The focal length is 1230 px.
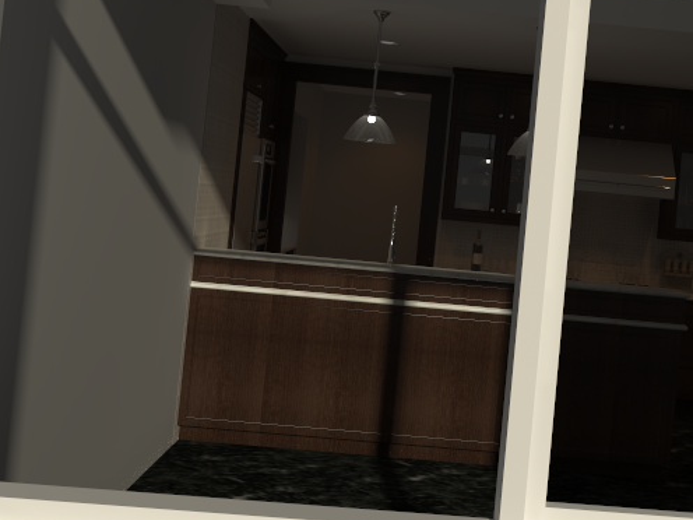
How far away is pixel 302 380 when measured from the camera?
717 cm

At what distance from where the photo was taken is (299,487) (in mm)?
6376

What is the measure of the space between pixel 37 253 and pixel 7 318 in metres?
0.30

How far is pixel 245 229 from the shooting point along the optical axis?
29.8ft

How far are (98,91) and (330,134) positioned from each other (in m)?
9.20

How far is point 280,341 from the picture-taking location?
7.17 m

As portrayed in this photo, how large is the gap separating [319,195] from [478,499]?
7910 millimetres

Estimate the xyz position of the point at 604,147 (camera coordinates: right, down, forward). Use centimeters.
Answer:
(210, -91, 987)

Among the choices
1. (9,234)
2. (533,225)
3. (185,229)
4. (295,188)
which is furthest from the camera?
(295,188)

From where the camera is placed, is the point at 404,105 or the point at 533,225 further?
the point at 404,105

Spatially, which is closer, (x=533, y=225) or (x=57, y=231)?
(x=533, y=225)

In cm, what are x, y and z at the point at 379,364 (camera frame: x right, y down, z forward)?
(19, 59, 715)

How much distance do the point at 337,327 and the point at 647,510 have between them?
3901 millimetres

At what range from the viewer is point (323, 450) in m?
7.26

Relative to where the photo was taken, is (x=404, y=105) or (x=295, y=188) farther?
(x=404, y=105)

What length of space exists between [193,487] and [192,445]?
958 millimetres

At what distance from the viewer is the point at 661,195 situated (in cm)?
965

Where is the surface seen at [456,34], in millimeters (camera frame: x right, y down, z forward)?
(715, -1478, 7981)

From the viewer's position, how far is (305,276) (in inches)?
281

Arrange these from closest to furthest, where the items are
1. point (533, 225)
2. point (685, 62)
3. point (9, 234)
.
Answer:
point (533, 225) → point (9, 234) → point (685, 62)

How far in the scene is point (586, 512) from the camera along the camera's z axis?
3.32 metres

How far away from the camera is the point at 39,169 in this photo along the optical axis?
13.8 feet

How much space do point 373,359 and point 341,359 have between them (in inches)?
7.2
